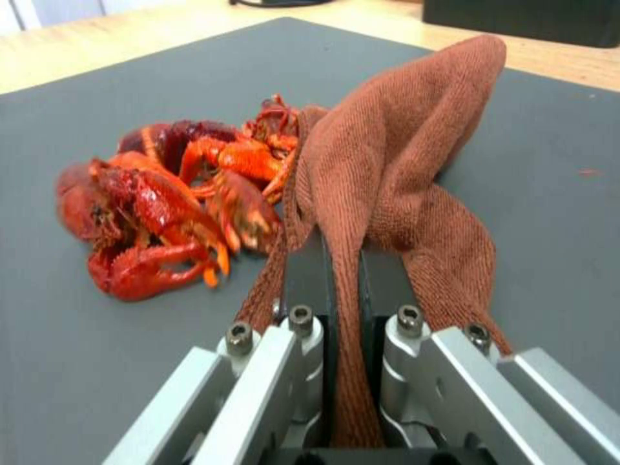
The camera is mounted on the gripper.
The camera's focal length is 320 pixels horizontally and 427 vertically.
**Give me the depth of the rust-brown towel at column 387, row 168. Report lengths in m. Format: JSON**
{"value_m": 0.146}

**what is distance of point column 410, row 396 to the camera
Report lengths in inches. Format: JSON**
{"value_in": 3.4}

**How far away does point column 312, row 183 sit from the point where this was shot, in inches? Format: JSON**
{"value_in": 5.5}

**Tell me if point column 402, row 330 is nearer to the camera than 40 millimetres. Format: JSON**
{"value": false}

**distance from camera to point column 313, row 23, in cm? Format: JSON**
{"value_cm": 44.3}

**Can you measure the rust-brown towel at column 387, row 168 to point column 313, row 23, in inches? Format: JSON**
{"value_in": 14.1}

